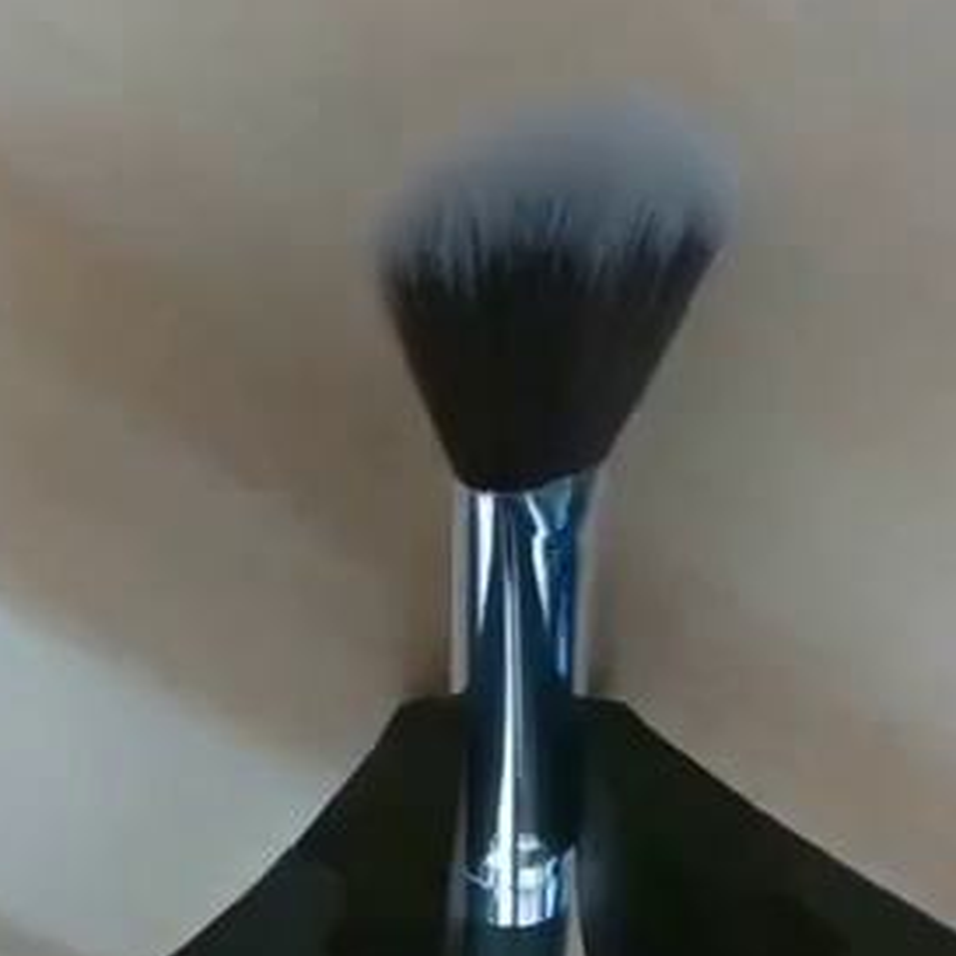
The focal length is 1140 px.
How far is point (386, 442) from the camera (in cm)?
10.1
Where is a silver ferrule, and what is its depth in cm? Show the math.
Pixel: (523, 527)
Endpoints: (511, 926), (525, 492)
Span in the image = √((525 − 511)² + (926 − 492)²) = 434 px
Actual span ≈ 4.0 cm
Distance = focal length × actual span ÷ span in the image = 1140 × 4.0 ÷ 434 = 10.5 cm
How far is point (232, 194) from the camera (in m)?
0.092
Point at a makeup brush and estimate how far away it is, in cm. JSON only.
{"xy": [555, 236], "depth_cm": 9.2}
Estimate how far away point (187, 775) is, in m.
0.119
